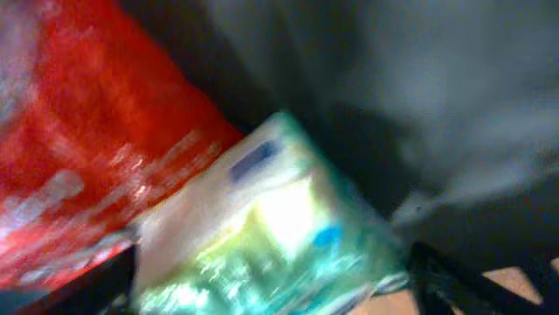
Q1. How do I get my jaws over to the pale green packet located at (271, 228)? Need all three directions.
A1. left by 0.2 centimeters / up by 2.5 centimeters / back by 1.5 centimeters

